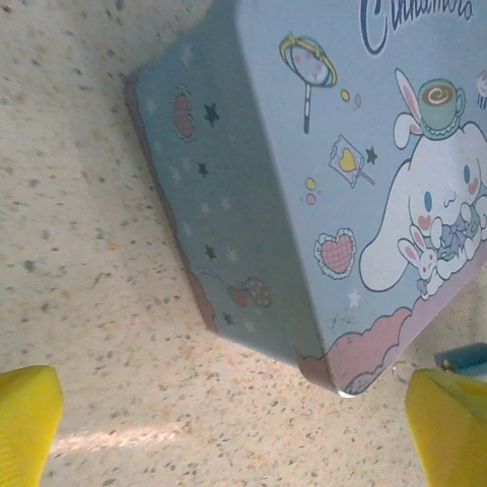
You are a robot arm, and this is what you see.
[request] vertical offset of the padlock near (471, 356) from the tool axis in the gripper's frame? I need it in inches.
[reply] Down 2.8 in
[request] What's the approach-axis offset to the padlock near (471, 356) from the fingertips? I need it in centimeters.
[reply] 8.7 cm
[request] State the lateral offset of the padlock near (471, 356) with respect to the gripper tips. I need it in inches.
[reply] Right 4.8 in
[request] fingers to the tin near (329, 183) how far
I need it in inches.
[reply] 2.5 in
